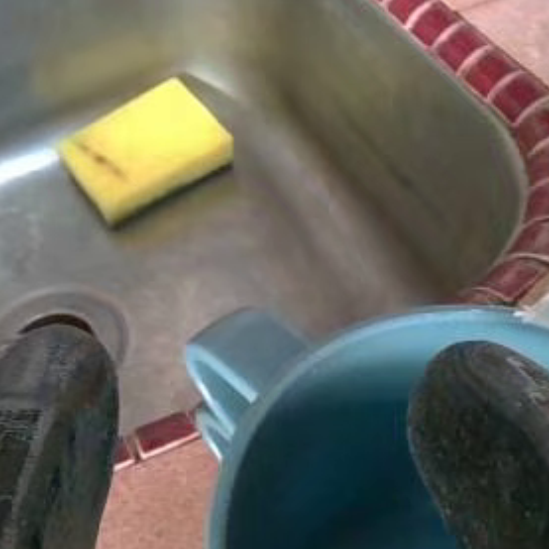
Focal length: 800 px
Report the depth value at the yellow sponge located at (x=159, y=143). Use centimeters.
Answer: 49.6 cm
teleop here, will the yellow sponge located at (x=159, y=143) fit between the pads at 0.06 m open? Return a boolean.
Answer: False
